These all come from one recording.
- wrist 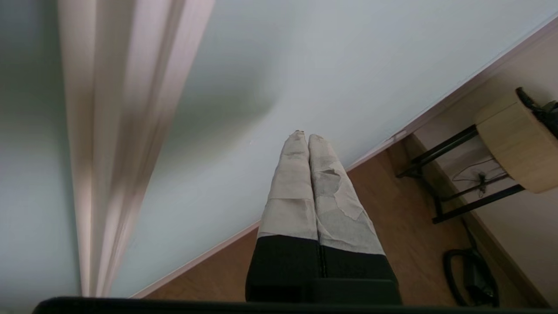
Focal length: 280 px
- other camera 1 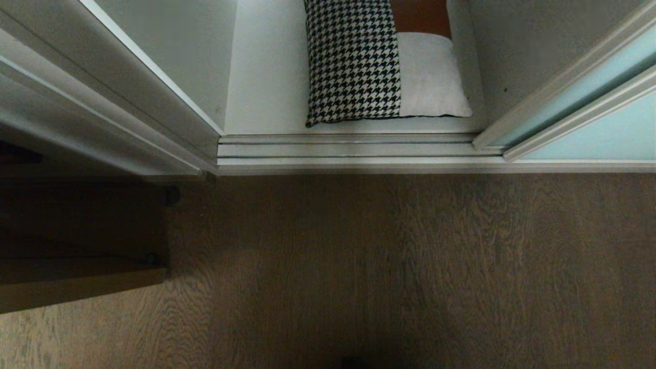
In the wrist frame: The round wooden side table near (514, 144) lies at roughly 1.01 meters from the camera.
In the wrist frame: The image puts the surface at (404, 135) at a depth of 1.58 meters.
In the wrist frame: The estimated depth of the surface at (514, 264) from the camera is 1.44 meters.
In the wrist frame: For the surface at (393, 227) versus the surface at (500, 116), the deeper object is the surface at (393, 227).
